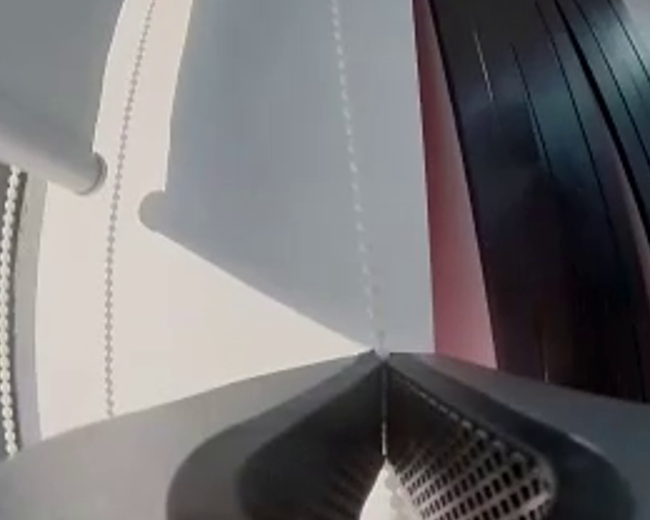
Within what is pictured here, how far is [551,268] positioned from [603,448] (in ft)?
0.706

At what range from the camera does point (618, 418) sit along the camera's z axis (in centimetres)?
6.4

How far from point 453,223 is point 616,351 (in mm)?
271

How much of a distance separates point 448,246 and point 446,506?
19.3 cm

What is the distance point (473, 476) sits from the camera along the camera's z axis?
0.269 ft

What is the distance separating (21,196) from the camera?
21.0cm

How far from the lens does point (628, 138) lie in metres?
0.353

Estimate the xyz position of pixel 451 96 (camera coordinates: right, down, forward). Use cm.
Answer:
(9.3, -12.0, 25.0)

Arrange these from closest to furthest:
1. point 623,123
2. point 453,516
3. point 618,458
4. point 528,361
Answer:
point 618,458, point 453,516, point 528,361, point 623,123

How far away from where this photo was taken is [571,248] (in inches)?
13.78

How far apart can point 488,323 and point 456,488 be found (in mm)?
176

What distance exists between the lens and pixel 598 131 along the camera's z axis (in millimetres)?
356

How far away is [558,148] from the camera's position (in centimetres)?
35.7

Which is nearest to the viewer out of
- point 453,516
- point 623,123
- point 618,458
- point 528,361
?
point 618,458

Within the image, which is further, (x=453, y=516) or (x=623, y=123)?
(x=623, y=123)

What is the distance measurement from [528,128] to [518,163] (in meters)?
0.031

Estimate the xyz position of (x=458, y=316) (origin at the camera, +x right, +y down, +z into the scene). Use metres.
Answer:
(0.094, 0.042, 0.262)

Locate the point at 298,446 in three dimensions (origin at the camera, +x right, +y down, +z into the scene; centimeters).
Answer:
(-0.6, 4.2, 8.4)

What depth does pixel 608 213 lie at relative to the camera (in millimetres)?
352

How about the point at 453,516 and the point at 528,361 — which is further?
the point at 528,361

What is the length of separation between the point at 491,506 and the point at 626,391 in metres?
0.398

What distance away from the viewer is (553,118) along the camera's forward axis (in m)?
0.359
